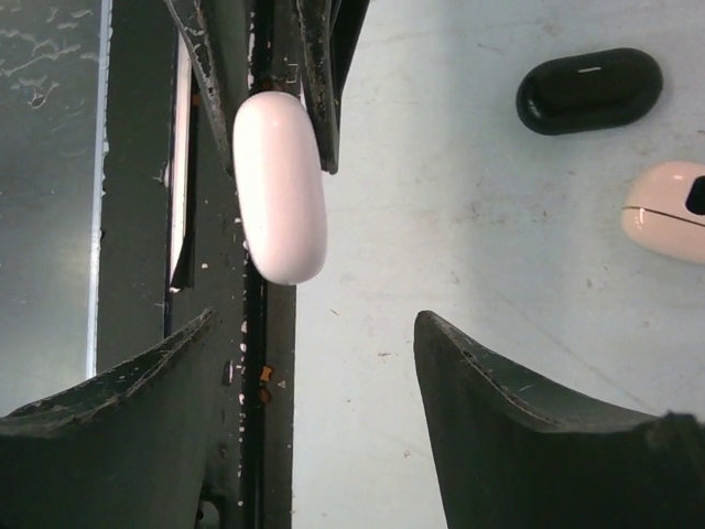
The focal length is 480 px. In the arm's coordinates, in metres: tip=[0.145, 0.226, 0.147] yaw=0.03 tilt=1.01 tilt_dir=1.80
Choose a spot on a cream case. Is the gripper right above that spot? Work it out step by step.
Cream case: at (693, 208)
Spot straight below the gripper: (391, 315)
Offset right in the image ~ 0.147 m
Offset up in the image ~ 0.050 m
Image right, in the arm's axes = (cos(yaw), sin(yaw)) = (cos(0.03), sin(0.03)) = (1.000, 0.030)
Image up, in the arm's axes = (-sin(yaw), cos(yaw)) = (-0.030, 1.000)
Move = offset right * image right + offset up * image up = 0.147 * (1.000, 0.030) + 0.050 * (-0.030, 1.000) = (0.145, 0.054) m
Goal = tip + move = (0.145, 0.226) + (0.145, 0.054) = (0.290, 0.280) m
Length of the move = sqrt(0.145**2 + 0.054**2) = 0.155 m
Lined up (within 0.02 m)? 0.155 >= 0.02, so no
